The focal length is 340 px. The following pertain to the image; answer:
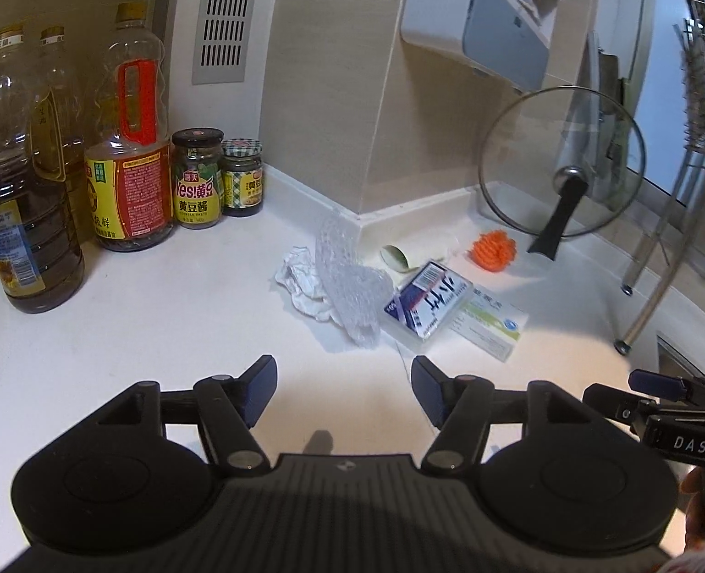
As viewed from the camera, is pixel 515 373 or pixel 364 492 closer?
pixel 364 492

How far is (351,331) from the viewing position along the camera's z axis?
0.290m

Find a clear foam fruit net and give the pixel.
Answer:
(350,287)

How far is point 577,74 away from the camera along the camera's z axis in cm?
47.9

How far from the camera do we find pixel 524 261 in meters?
0.519

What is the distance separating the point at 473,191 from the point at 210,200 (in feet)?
1.460

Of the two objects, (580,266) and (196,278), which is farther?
(580,266)

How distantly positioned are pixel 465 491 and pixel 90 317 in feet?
1.143

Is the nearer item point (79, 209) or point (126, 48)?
point (126, 48)

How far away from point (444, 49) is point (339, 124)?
151 millimetres

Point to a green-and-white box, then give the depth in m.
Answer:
(490, 323), 0.329 m

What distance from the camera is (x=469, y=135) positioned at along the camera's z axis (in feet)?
1.571

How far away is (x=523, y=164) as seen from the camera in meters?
0.635

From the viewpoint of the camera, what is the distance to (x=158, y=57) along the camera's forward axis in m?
0.261

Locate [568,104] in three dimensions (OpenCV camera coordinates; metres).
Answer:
(0.446, -0.369, 0.524)

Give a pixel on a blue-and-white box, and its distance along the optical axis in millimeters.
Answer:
[428, 303], 308 millimeters

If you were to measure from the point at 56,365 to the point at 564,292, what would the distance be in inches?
25.57

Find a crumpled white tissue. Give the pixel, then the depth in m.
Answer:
(300,282), 0.321 m

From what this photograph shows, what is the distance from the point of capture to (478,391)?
0.309 feet

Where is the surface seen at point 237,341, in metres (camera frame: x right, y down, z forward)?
(-0.101, 0.049, 0.287)

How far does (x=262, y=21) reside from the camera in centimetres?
36.3

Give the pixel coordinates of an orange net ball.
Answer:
(494,250)
